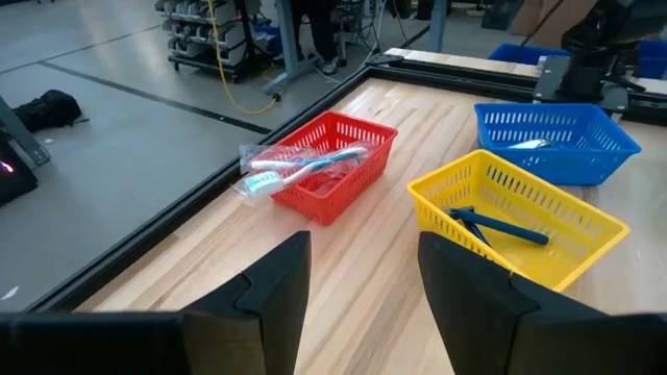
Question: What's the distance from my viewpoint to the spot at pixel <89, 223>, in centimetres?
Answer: About 165 cm.

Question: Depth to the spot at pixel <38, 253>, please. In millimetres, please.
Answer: It's 1518 mm away.

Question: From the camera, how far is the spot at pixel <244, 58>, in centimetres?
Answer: Around 291 cm.

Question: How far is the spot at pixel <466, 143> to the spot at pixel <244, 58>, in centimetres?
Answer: Roughly 283 cm.

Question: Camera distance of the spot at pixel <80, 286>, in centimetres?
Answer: About 31 cm from the camera.

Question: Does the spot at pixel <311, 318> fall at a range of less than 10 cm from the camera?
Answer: no

